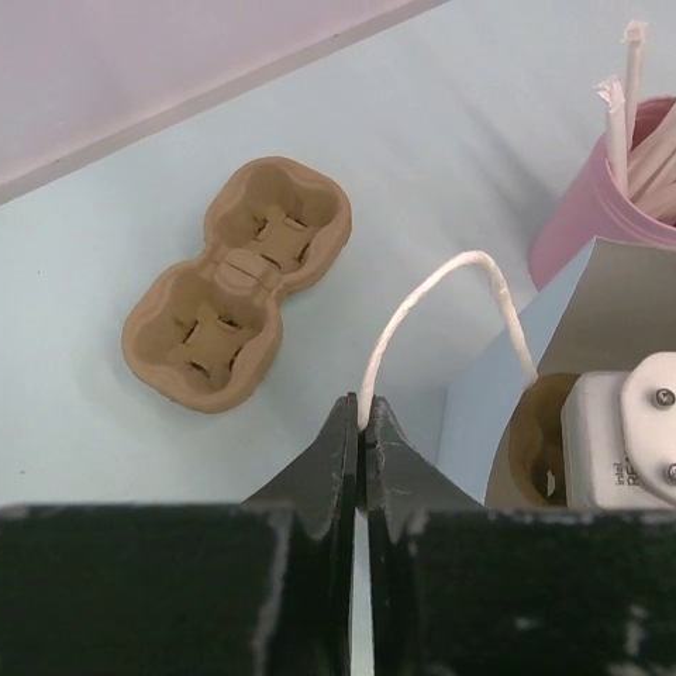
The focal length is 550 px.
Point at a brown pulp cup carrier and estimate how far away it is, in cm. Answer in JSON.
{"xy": [202, 337], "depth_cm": 44.6}
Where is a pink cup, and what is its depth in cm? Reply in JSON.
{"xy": [593, 210], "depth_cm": 38.1}
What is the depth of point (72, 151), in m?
0.530
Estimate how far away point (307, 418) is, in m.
0.450
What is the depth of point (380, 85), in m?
0.563
